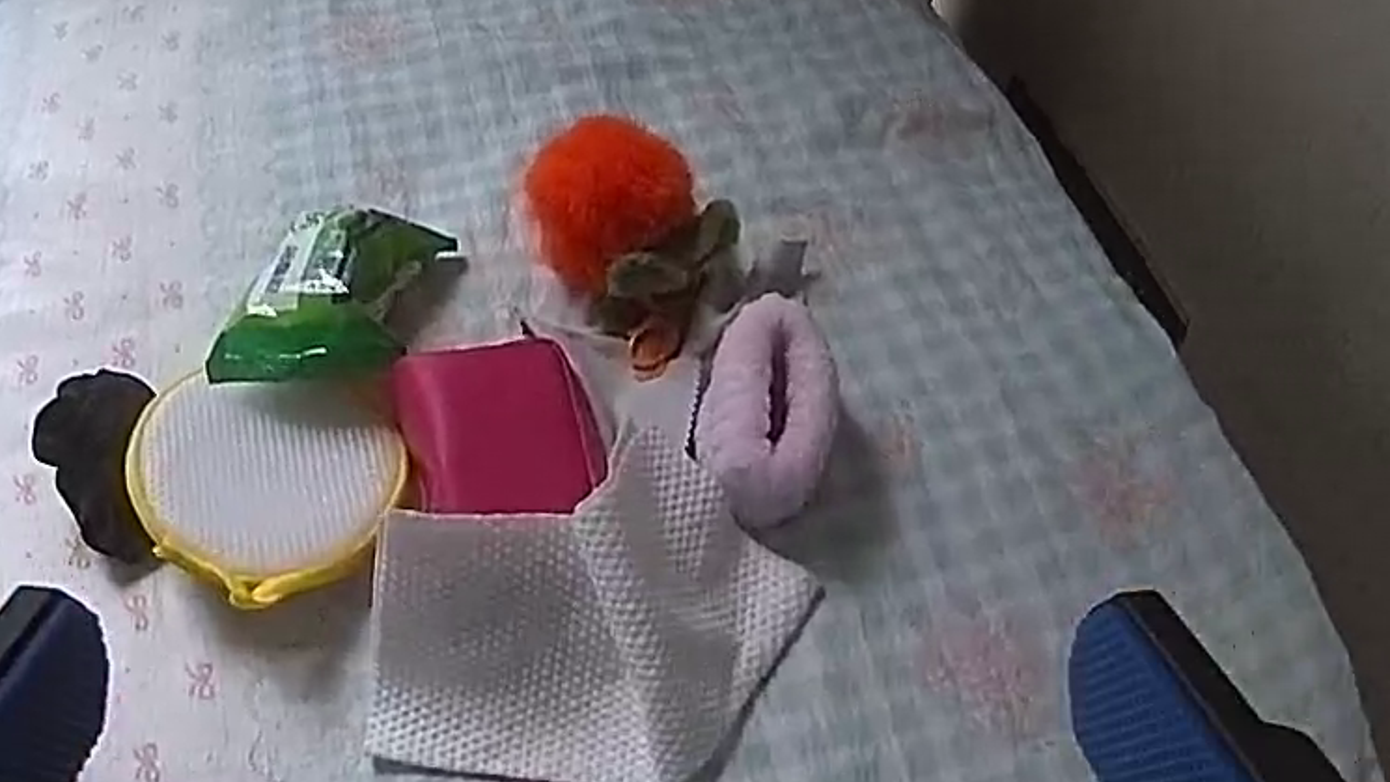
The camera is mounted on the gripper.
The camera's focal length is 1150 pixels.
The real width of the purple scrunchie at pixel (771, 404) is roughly five centimetres.
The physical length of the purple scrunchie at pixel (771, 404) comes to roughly nine centimetres.
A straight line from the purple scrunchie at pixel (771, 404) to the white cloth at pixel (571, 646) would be eleven centimetres long.
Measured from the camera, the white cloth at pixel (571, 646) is thirty-eight centimetres away.
